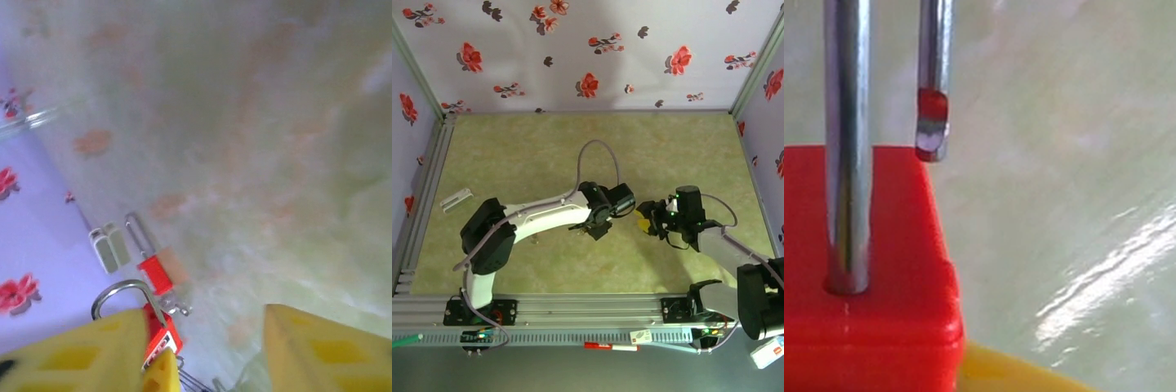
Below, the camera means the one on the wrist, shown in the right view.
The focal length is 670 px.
Distance between the red padlock at pixel (845, 290) and the surface at (818, 205) please
Answer:
1.5 cm
Could you estimate how far the red padlock at pixel (845, 290) is from the camera?
Answer:
6.0 cm
What is the Euclidean distance between the surface at (1163, 149) and the surface at (1074, 147)?
Answer:
1.8 cm
If I'm looking through this camera, how far away is the surface at (1074, 147)?
Answer:
15.2 cm
depth from camera for the surface at (956, 36)
Answer:
14.4 cm
Any idea how far the surface at (956, 36) is from the surface at (897, 31)?
Answer:
1.3 cm
Now find how far the surface at (1161, 67) is from the surface at (979, 137).
Answer:
4.0 cm
